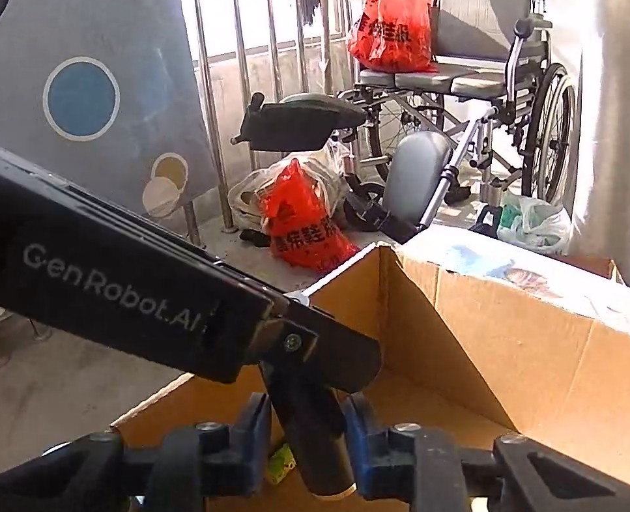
Roughly how far is pixel <558, 122> from pixel <438, 102> in the actual scene, in m? Round it. Just the number. -> 0.4
Give the depth of pixel <558, 122> relative to the camera. Give it in m. Round it. Just the number. -> 1.4
the depth at pixel <363, 236>, in m? Round it. Just the number. -> 1.6
